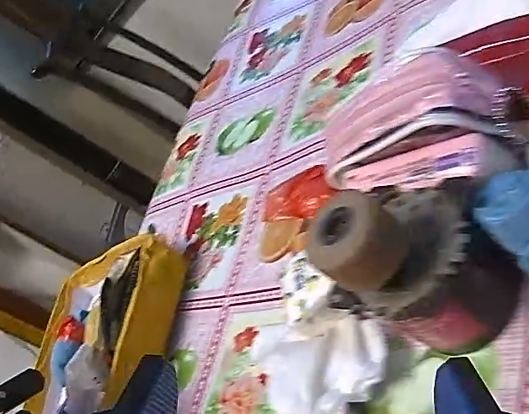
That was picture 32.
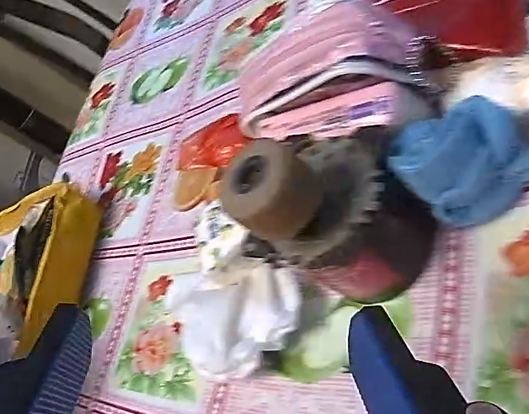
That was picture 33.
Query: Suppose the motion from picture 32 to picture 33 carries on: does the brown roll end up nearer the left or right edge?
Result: Left
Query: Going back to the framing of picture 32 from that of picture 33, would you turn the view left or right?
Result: Left
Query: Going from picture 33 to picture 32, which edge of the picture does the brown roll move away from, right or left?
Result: Left
